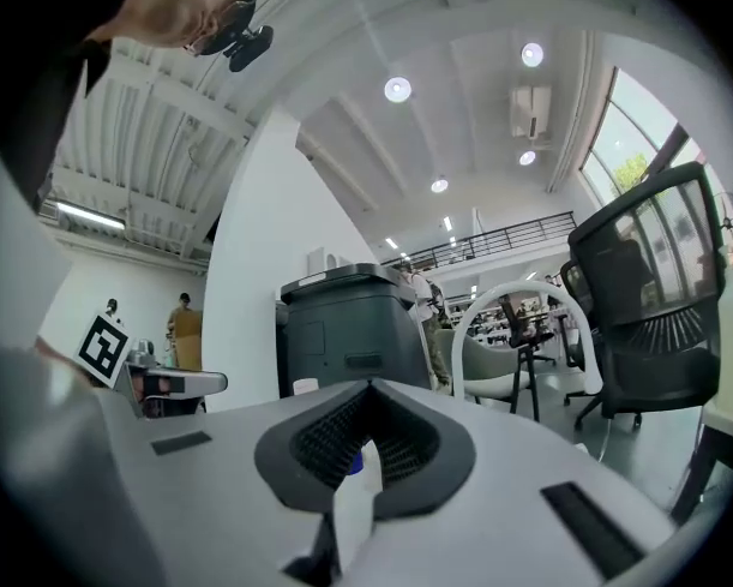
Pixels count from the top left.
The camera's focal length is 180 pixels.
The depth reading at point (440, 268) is 5.4 m.
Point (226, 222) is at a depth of 0.6 m.
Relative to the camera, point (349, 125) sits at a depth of 3.6 m.
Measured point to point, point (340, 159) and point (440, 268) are 4.4 m apart.
